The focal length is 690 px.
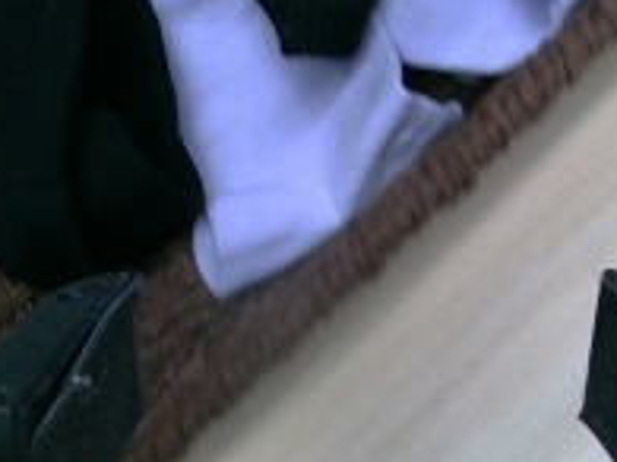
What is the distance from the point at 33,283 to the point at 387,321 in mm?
120

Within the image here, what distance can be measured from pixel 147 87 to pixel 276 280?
73 mm

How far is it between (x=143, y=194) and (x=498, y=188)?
0.415 ft

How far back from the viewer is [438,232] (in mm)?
248

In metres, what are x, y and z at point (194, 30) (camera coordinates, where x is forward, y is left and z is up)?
(0.235, 0.038, 0.067)

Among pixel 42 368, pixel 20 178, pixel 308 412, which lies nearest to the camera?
pixel 42 368

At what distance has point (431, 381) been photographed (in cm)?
24.8

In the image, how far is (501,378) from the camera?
0.25m

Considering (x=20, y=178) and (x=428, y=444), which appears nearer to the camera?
(x=20, y=178)

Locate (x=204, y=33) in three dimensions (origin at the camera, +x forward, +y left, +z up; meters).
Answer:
(0.235, 0.035, 0.066)

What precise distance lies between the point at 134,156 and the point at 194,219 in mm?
37

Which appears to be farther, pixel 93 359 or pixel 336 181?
pixel 336 181

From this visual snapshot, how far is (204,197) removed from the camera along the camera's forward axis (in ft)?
0.71

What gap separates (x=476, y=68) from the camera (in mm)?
213

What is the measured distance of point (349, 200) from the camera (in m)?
0.22

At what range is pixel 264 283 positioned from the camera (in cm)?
22.5

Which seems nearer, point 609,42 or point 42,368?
point 42,368

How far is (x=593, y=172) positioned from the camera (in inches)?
9.93

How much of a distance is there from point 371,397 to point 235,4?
144 millimetres

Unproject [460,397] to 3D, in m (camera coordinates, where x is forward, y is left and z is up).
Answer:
(0.249, -0.055, -0.061)

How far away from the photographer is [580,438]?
252 mm

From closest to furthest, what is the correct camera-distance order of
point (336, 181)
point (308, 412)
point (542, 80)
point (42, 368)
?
point (42, 368) → point (542, 80) → point (336, 181) → point (308, 412)

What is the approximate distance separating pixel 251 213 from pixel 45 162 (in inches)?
2.52
